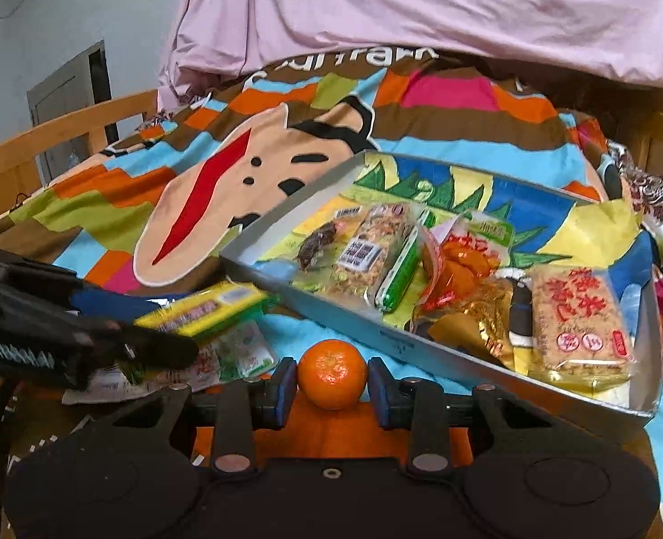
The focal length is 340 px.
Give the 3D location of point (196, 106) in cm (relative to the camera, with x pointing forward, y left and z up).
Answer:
(62.5, 28.8, 35.4)

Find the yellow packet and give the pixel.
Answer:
[202, 312]

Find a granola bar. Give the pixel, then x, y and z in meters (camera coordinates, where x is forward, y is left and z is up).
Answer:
(368, 254), at (0.252, -0.028, 0.011)

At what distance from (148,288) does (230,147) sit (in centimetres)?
23.8

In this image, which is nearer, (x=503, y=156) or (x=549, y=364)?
(x=549, y=364)

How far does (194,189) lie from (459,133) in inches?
14.23

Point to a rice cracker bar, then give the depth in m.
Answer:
(575, 330), 0.175 m

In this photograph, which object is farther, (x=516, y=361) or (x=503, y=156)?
(x=503, y=156)

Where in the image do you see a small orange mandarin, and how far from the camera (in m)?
(332, 372), 0.129 m

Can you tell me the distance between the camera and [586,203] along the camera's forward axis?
27.6cm

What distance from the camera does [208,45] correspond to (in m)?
0.653

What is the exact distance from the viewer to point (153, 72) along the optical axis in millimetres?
1010

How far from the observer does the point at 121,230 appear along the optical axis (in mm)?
335

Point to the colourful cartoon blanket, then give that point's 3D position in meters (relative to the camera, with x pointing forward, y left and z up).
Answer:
(247, 164), at (0.398, 0.104, 0.132)

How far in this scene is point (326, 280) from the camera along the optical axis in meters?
0.246

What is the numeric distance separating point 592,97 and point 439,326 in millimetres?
791

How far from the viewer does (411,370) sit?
205 mm

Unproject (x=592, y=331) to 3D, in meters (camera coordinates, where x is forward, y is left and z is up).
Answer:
(0.169, -0.171, -0.038)

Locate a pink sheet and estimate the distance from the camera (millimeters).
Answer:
(418, 15), 481 millimeters

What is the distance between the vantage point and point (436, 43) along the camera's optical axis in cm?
48.4

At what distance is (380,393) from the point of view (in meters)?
0.109

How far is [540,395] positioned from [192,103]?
0.842 metres

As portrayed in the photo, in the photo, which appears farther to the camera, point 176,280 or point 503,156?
point 503,156
